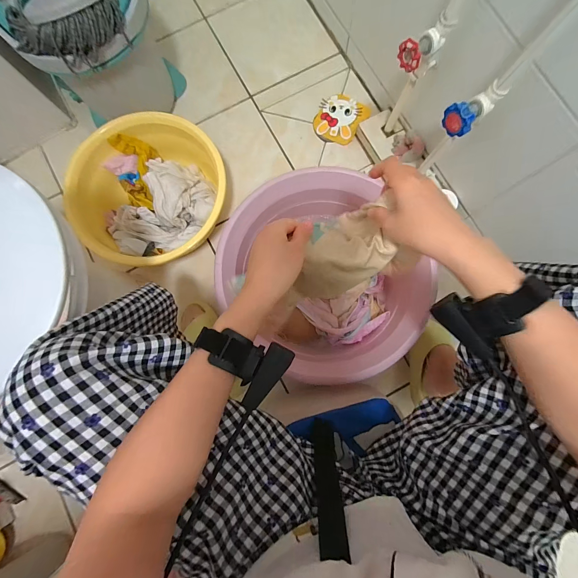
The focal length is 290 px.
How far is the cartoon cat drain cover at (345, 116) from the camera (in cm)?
84.0
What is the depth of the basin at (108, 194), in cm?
72.1
